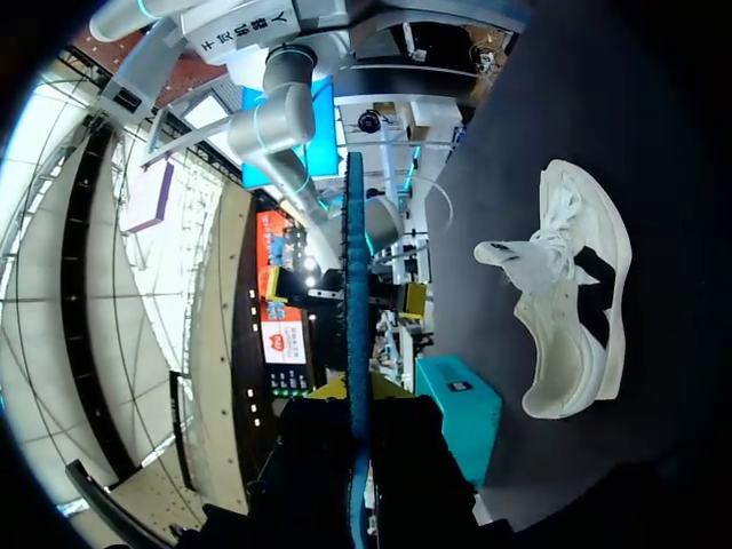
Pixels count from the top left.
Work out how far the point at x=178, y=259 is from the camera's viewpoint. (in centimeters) 412.6 cm.
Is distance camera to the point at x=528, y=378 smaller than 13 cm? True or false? False.
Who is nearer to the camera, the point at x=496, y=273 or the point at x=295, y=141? The point at x=295, y=141.
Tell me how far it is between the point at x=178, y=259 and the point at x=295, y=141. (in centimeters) 537.8 cm.
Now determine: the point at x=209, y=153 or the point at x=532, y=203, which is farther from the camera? The point at x=209, y=153.
